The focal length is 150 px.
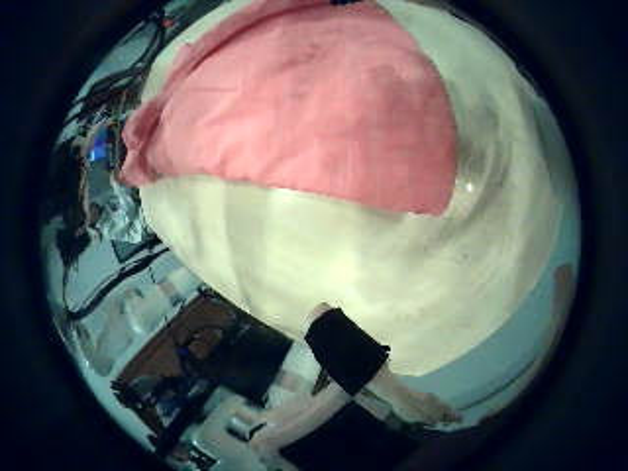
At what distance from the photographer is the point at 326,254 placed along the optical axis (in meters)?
0.174

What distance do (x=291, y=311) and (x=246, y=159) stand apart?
0.255 meters

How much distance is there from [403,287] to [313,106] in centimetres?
21.7

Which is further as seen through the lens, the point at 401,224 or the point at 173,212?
the point at 173,212

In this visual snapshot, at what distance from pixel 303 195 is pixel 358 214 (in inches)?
2.38

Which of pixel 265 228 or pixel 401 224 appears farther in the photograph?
pixel 265 228

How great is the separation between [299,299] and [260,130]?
24.0 cm

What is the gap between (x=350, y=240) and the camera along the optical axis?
15.6 centimetres

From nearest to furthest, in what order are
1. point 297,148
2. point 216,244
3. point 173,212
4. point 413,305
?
point 297,148 < point 413,305 < point 216,244 < point 173,212

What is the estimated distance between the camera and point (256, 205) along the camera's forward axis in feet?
0.599

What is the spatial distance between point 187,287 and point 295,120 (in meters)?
0.538

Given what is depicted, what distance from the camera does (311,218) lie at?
0.534ft

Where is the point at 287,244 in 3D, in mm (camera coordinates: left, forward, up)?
(28, 190, -16)

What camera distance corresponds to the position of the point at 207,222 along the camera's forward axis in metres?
0.242

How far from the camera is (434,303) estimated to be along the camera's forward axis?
145 mm

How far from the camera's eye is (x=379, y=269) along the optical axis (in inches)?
6.19

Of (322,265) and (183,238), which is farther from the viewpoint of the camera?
(183,238)

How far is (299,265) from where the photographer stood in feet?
0.652

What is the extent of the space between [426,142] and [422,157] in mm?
14

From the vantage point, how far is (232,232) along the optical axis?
22.3cm

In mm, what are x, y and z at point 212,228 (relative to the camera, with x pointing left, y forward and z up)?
(176, 241, 6)

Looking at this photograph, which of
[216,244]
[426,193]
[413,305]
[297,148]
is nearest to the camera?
[426,193]

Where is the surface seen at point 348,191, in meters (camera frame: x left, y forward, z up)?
(-0.035, 0.127, 0.036)
